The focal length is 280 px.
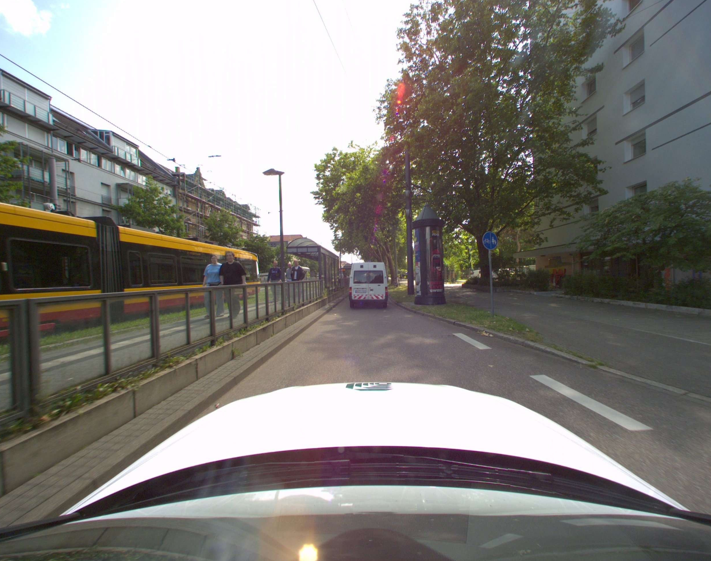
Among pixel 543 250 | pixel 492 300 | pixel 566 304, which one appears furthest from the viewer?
pixel 543 250

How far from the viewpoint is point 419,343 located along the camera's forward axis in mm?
6400

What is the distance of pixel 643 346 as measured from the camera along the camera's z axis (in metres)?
5.15

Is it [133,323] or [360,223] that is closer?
[133,323]

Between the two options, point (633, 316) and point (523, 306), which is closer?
point (633, 316)

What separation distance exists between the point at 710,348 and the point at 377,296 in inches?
392

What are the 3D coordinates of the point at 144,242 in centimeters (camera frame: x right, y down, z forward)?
(-781, -141, 1065)

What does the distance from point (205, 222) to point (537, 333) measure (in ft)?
149

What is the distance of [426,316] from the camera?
10.5 meters

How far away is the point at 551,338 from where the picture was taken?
6292 millimetres

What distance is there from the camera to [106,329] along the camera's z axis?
112 inches

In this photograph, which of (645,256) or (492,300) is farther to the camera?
(492,300)

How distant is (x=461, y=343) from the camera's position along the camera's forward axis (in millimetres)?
6121

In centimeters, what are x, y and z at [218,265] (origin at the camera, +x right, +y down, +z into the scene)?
(-380, -42, 793)

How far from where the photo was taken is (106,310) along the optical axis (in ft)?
9.26

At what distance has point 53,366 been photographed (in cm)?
237

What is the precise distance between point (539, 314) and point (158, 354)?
1033 cm

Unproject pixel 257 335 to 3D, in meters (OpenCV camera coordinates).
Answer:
(-2.07, 1.15, 6.01)

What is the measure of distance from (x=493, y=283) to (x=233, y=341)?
60.1 feet

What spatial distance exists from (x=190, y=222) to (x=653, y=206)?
50.4m

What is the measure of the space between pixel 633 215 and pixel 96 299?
45.4 feet

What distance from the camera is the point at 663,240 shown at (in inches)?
317

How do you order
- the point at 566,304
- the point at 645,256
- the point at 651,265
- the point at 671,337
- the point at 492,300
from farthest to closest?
the point at 492,300, the point at 566,304, the point at 645,256, the point at 651,265, the point at 671,337
